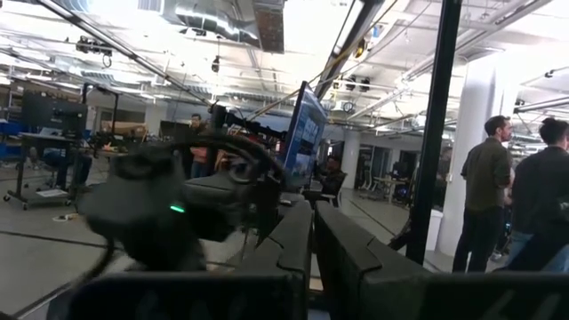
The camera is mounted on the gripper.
By my estimate, the table at x=52, y=140 is three hundred seventy-five centimetres from the camera.
The distance from the table at x=52, y=140 to the spot at x=368, y=20 is four hundred eleven centimetres.
From where the picture was taken, the spot at x=368, y=20 is about two hundred sixteen centimetres away.
The spot at x=9, y=198 is more remote from the camera than the spot at x=381, y=269 by three hundred eighty-four centimetres.
The camera is separated from the spot at x=127, y=85 by five hundred thirty-two centimetres.
The extra depth of the spot at x=162, y=129 over the spot at x=526, y=61 is one hundred ninety-six centimetres.
